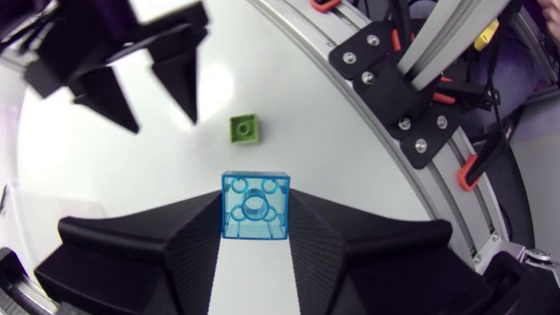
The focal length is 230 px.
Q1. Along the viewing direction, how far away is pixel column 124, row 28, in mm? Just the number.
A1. 112

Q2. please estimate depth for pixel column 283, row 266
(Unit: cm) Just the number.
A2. 25.8

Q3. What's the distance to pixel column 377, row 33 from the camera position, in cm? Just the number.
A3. 21.8

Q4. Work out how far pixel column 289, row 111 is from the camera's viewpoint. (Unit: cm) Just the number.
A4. 27.1

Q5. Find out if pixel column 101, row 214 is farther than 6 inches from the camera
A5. yes

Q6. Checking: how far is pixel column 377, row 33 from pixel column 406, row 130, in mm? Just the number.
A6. 116

